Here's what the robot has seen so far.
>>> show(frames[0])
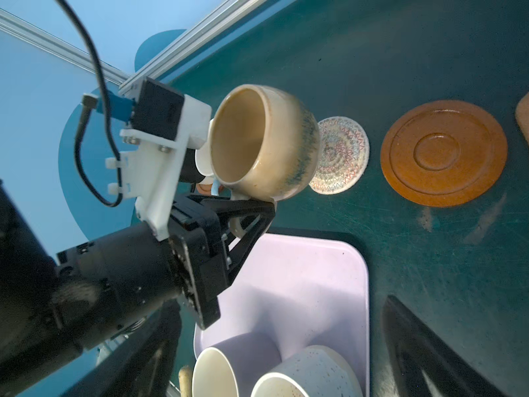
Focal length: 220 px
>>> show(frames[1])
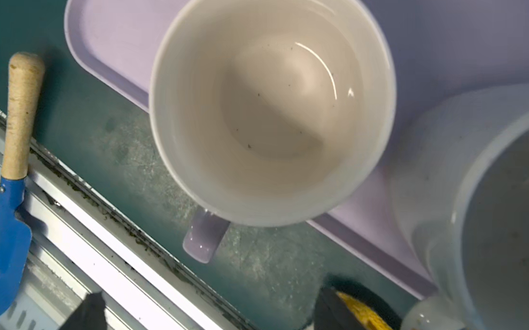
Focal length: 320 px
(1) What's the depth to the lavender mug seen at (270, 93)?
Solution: 19.7 cm
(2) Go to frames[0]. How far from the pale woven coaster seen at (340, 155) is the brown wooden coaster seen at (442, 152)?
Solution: 11.5 cm
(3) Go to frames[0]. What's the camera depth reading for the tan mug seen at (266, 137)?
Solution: 16.2 cm
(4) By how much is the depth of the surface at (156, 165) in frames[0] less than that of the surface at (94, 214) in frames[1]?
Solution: 8.4 cm
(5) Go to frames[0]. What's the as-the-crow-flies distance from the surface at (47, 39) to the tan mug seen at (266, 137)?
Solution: 84.3 cm
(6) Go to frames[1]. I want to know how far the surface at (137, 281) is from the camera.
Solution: 23.3 cm
